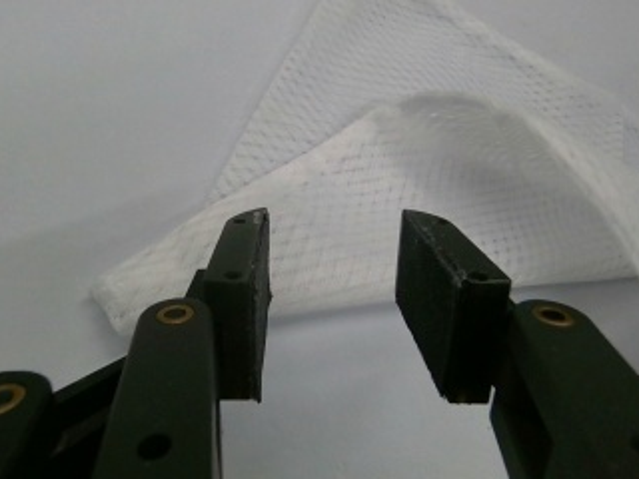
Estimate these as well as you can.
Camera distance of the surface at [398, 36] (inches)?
9.9 inches
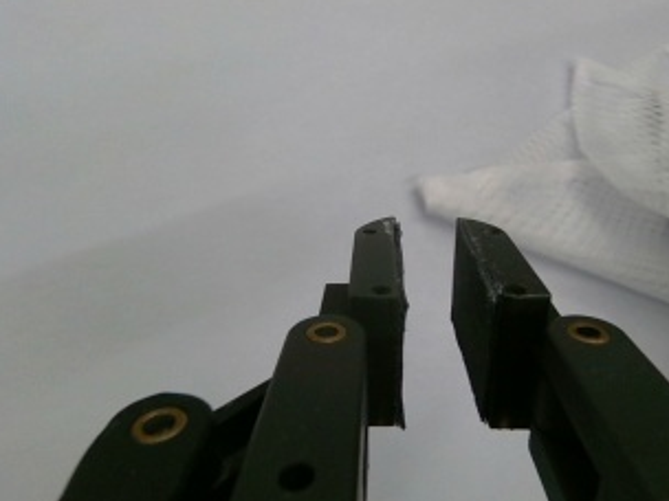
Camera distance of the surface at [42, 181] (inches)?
6.8 inches
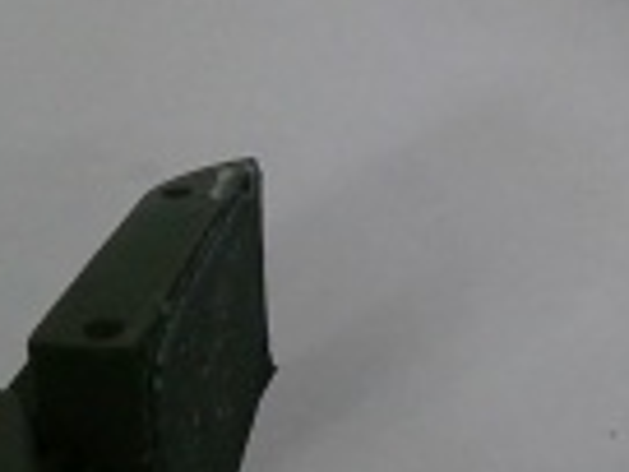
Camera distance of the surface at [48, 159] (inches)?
6.2 inches
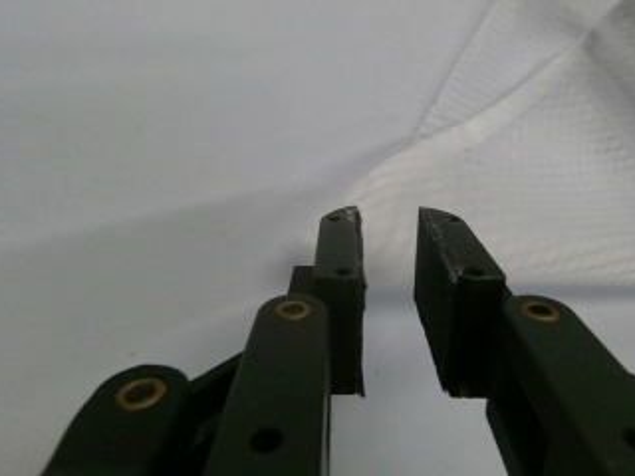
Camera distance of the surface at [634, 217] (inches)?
8.1 inches
